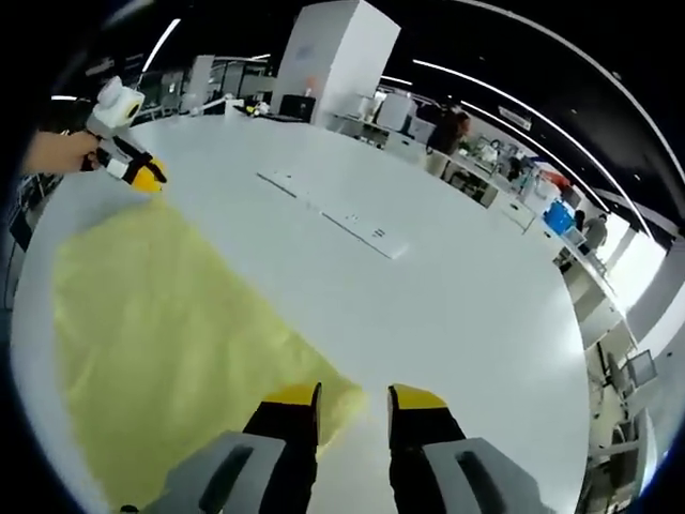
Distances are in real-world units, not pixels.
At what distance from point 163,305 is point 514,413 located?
0.34m

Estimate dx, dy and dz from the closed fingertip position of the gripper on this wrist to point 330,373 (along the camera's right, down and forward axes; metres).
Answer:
(-0.026, 0.011, 0.023)

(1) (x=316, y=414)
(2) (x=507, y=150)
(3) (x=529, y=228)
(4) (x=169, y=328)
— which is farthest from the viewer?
(2) (x=507, y=150)

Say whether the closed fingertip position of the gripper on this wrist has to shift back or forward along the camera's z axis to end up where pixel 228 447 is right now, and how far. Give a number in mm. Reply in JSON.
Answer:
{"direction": "back", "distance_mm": 78}

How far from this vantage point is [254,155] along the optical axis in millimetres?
426

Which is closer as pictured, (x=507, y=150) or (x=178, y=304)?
(x=178, y=304)

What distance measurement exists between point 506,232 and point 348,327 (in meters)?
0.63

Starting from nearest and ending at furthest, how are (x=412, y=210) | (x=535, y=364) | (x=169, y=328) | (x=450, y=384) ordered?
1. (x=169, y=328)
2. (x=450, y=384)
3. (x=535, y=364)
4. (x=412, y=210)

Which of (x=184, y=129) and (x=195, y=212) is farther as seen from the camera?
(x=184, y=129)

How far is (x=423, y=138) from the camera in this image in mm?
1811

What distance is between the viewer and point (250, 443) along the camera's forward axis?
0.05 meters

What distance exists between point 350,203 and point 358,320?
0.731 ft

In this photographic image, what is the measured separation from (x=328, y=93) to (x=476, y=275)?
9.180 feet

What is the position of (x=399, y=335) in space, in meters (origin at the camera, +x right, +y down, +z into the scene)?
(0.044, 0.051, 0.195)

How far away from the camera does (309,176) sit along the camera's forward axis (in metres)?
0.40

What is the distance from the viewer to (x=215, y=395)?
0.367 ft

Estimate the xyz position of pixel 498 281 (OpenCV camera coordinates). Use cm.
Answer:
(24.9, 0.4, 32.6)

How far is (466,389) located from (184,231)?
1.086ft

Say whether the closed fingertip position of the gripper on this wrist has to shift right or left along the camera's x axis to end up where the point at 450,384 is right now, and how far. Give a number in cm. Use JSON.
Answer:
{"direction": "right", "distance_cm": 7.6}

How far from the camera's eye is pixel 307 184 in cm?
36.8

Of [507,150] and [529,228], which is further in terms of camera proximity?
[507,150]

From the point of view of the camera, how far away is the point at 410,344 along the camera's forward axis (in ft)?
0.63

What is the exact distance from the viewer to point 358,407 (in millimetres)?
139

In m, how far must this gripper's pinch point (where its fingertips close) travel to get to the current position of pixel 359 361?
0.04

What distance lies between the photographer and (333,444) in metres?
0.12

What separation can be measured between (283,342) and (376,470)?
114 millimetres

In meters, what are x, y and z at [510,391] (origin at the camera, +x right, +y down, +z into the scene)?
(0.169, 0.119, 0.175)
